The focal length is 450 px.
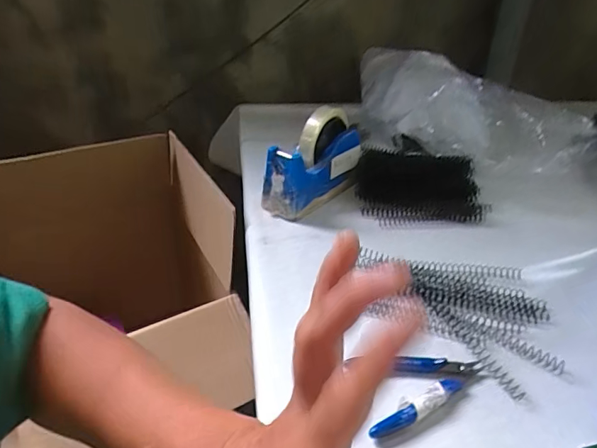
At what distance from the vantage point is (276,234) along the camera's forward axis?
0.548 meters

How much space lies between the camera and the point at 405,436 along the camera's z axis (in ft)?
1.121

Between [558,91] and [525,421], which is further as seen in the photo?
[558,91]

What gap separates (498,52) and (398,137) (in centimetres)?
48.5

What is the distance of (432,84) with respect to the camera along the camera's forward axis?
64.0 cm

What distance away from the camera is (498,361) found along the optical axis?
0.402 m

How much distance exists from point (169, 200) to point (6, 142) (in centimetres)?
54.5

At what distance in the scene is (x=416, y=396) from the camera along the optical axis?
0.360 m

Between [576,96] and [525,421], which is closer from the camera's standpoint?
[525,421]

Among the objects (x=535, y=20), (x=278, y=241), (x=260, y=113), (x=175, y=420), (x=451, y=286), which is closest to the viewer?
(x=175, y=420)

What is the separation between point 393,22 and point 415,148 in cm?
39.6

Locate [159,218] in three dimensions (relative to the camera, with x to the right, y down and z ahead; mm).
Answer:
(-249, -9, 796)

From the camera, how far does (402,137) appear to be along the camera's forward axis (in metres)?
0.711

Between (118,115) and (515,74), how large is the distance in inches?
36.98

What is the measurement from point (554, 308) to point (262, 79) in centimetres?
78.4

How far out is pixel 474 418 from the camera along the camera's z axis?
14.00 inches

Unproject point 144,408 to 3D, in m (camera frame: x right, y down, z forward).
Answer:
(-0.087, 0.105, 0.253)

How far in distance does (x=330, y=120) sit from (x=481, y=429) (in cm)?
39.2

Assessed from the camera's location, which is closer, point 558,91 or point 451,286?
point 451,286

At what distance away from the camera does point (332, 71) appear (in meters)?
1.012

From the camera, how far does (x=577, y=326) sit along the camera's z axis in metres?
0.444

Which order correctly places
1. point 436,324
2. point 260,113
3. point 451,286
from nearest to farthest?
point 436,324 < point 451,286 < point 260,113

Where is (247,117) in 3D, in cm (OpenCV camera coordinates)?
(-9.6, -20.2, 84.4)
